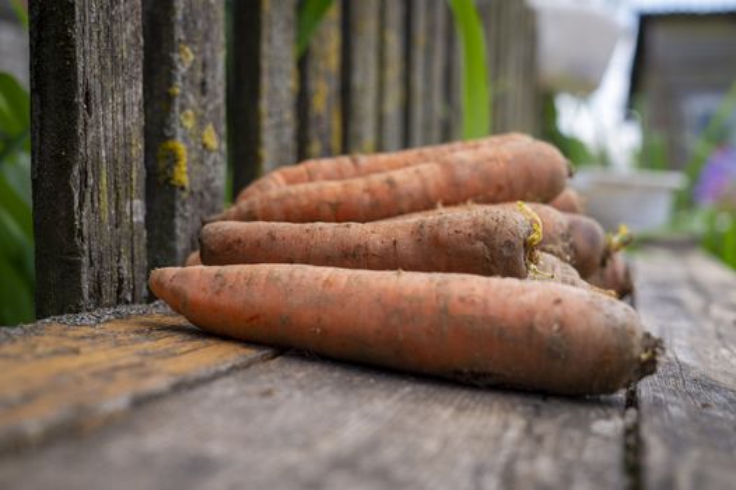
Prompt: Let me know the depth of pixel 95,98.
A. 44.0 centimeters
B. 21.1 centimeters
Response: A.

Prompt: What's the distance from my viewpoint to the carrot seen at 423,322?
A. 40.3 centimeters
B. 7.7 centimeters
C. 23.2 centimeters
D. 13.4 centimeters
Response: A.

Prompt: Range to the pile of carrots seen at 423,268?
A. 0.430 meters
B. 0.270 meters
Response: A.

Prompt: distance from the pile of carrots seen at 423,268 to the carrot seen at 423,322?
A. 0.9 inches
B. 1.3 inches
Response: B.

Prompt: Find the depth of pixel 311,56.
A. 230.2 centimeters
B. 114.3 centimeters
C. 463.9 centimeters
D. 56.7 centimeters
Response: D.

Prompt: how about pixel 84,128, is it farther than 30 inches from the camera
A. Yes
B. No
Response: B.

